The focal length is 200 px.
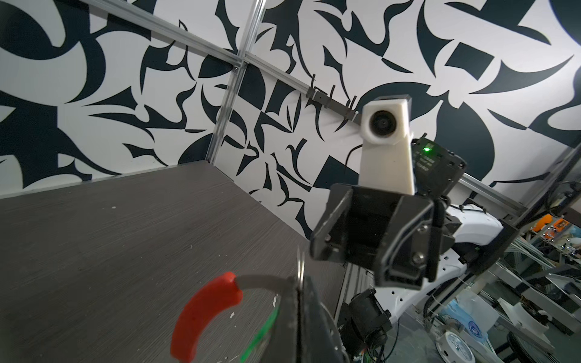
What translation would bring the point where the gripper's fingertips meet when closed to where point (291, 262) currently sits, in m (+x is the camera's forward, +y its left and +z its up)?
(0.541, 0.020, -0.208)

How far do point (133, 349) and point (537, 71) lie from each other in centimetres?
102.5

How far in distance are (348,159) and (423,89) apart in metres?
0.29

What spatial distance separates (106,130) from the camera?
54.5cm

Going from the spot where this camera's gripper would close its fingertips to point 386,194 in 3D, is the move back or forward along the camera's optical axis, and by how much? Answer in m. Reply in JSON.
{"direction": "forward", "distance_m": 0.081}

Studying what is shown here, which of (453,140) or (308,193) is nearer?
(453,140)

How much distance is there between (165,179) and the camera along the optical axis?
0.68 m

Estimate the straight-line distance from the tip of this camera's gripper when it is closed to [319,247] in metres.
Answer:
0.05

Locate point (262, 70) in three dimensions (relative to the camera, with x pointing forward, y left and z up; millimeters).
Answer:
(789, 139, 377)

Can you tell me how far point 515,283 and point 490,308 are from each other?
0.19 m

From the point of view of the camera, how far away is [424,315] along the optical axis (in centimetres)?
68.9

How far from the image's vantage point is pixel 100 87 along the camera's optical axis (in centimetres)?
48.9

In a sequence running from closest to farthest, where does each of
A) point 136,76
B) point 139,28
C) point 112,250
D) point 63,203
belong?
point 112,250
point 63,203
point 139,28
point 136,76

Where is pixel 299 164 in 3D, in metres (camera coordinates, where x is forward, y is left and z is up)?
(0.799, -0.006, 0.034)

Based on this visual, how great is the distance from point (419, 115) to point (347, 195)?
0.58 m

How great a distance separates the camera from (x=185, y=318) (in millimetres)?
115

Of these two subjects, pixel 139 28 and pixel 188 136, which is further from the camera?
pixel 188 136

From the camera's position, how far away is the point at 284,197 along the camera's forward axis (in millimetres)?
850

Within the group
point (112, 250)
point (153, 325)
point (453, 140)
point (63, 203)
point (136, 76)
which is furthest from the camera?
point (453, 140)

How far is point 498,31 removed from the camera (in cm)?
52.8

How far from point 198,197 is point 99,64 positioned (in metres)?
0.40

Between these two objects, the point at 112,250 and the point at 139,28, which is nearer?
the point at 112,250

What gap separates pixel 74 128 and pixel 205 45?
397mm

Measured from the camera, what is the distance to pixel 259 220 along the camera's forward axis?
72.6 cm

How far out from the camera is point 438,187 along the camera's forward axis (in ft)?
0.75

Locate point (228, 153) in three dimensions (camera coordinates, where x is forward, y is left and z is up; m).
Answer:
(0.924, 0.319, 0.086)

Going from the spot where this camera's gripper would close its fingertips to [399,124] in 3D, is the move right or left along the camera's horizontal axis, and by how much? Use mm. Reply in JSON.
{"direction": "right", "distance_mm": 78}
